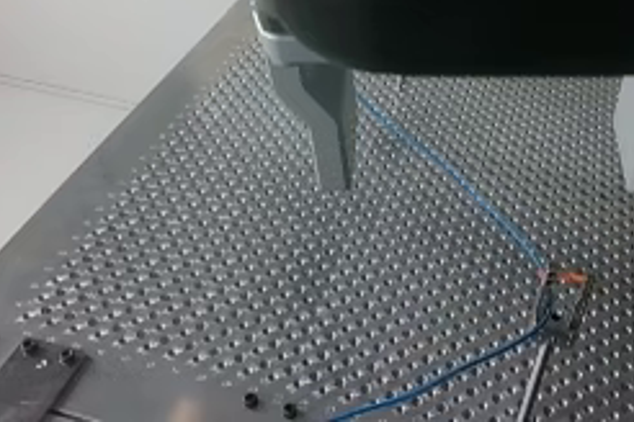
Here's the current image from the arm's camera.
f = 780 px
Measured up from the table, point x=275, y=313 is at 0.000 m.
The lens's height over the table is 0.508 m.
